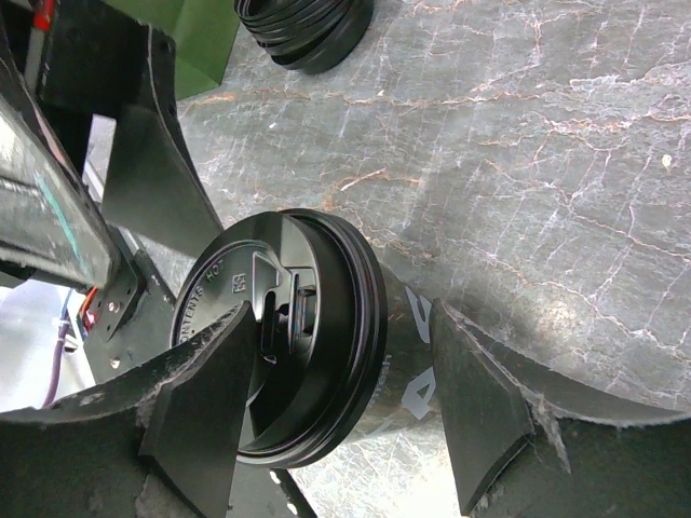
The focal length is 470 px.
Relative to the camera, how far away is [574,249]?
0.194 m

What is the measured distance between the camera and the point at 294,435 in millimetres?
140

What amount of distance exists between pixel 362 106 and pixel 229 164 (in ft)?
0.459

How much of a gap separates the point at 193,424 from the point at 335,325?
57 millimetres

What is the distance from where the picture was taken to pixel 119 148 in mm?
230

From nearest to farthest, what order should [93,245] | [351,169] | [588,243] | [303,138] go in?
[93,245] < [588,243] < [351,169] < [303,138]

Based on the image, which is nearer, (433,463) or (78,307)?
(433,463)

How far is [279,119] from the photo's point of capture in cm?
36.3

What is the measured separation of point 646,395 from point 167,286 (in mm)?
354

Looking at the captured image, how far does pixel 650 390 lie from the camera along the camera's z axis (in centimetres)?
16.4

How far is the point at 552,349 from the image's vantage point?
189 millimetres

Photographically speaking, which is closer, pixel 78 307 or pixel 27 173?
pixel 27 173

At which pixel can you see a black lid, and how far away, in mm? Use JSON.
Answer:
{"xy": [325, 270], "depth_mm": 141}

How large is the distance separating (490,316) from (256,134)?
25.2 cm

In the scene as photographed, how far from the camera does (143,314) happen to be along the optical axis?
1.351 ft

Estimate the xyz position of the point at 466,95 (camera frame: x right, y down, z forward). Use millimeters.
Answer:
(66, -89, 253)

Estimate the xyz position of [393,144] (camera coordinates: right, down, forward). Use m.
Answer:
(0.029, -0.069, 0.278)

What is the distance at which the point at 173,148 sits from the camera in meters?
0.221
